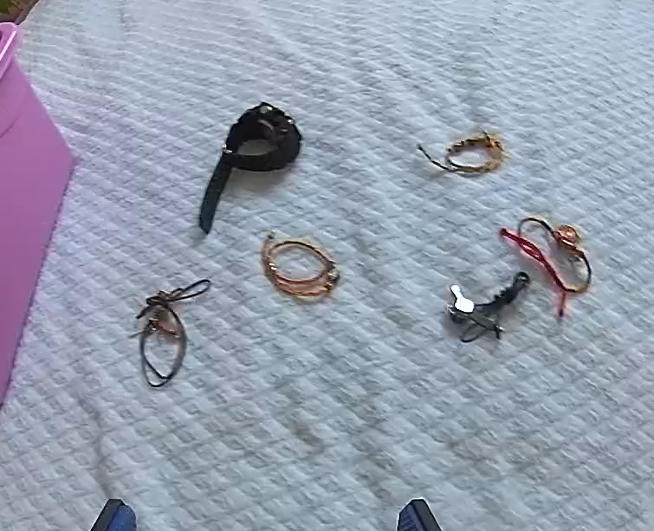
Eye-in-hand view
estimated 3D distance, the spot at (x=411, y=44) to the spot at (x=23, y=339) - 50.8 cm
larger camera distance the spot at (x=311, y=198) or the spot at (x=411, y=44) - the spot at (x=411, y=44)
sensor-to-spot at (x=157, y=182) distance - 50.3 cm
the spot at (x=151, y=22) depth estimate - 65.7 cm
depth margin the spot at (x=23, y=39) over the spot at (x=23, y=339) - 26.1 cm
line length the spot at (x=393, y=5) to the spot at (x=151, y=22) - 31.8 cm
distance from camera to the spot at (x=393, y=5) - 60.3 cm
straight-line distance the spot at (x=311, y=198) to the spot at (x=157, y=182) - 15.5 cm
